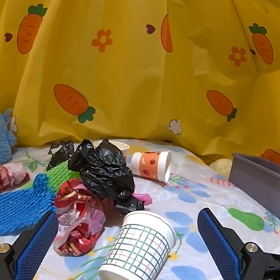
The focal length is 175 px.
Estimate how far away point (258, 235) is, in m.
0.220
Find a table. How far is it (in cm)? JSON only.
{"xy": [202, 202], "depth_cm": 31.7}
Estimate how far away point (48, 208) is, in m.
0.190
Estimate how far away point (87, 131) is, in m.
0.576
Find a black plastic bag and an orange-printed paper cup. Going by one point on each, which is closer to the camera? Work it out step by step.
Black plastic bag: at (106, 172), depth ≈ 22.2 cm
Orange-printed paper cup: at (151, 166), depth ≈ 36.4 cm
Comparison: 22.2 < 36.4
Closer to the camera: black plastic bag
